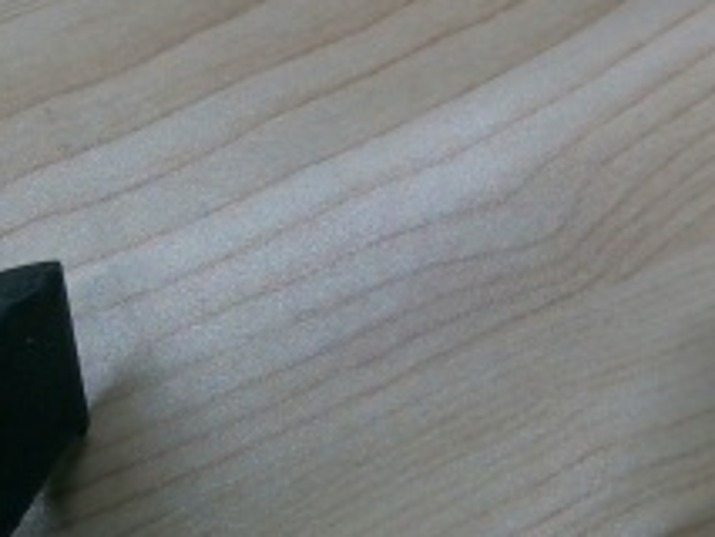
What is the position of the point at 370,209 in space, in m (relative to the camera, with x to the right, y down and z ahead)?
(0.002, -0.009, 0.110)

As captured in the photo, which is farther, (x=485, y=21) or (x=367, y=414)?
(x=485, y=21)

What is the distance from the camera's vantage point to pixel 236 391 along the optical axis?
0.326 feet

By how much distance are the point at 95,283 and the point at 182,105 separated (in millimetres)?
32

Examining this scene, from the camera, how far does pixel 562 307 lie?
0.339 ft

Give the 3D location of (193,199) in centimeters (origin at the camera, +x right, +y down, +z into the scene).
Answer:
(-2.5, -1.0, 11.2)

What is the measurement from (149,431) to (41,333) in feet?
0.079

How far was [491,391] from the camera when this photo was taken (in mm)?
99

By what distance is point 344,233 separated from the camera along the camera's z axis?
10.9 centimetres

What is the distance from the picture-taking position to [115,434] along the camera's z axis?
97 millimetres

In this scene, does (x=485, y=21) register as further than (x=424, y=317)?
Yes

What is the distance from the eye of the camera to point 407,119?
117 mm

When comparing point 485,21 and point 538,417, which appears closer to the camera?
point 538,417

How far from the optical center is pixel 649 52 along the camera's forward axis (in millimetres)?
122

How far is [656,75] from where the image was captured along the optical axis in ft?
0.394

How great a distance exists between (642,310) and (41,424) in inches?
3.13

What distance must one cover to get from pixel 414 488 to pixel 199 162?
0.059 meters

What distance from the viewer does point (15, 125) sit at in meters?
0.118

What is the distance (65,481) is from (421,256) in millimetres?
57

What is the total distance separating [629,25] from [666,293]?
49mm

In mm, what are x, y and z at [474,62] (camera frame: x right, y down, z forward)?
(20, -34, 122)
